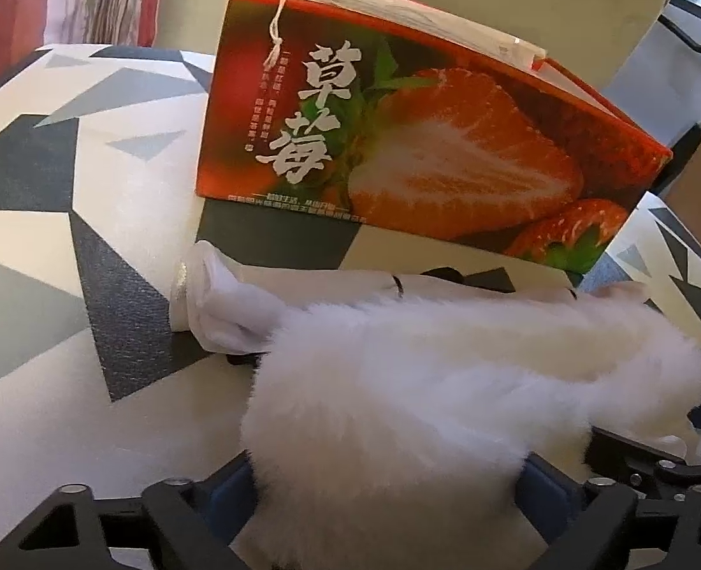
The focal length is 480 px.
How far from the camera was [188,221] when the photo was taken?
26.3 cm

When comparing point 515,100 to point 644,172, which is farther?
point 644,172

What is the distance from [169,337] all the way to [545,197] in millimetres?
251

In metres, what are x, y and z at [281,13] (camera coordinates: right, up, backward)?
(-0.037, 0.138, -0.212)

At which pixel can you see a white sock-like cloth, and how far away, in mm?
(224,310), 173 mm

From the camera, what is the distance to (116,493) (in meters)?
0.142

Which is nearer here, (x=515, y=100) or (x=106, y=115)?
(x=515, y=100)

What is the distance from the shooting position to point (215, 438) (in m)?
0.171

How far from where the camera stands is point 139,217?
10.02 inches

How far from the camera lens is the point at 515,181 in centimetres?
29.4

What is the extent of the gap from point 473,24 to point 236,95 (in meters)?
0.287

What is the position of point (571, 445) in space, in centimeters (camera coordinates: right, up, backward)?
(7.7, -5.5, -14.6)

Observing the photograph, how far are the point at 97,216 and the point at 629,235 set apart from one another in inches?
20.45

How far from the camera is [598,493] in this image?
86 mm

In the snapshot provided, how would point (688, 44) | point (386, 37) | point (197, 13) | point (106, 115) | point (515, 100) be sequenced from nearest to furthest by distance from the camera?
point (386, 37), point (515, 100), point (106, 115), point (688, 44), point (197, 13)

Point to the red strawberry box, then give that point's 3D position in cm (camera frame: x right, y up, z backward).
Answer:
(429,150), at (4.6, 8.1, -27.5)

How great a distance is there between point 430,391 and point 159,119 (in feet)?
1.072

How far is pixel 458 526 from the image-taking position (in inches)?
4.71

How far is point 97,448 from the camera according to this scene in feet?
0.499

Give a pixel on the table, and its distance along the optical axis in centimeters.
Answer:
[2, 220], 22.0 centimeters
